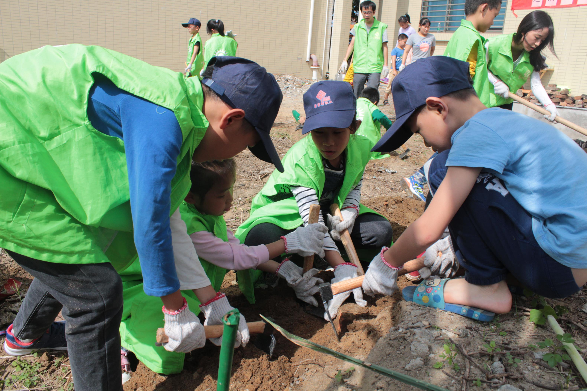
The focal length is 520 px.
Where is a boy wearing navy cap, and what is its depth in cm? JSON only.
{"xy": [322, 185], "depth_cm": 154.4}
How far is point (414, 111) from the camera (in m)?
1.115
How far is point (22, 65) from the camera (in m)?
0.904
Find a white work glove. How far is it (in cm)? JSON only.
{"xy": [341, 297], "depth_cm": 135.8}
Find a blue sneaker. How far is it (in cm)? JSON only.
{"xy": [38, 343], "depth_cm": 120.5}
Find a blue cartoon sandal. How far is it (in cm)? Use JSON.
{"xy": [437, 299], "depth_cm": 122.8}
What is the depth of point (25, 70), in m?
0.898
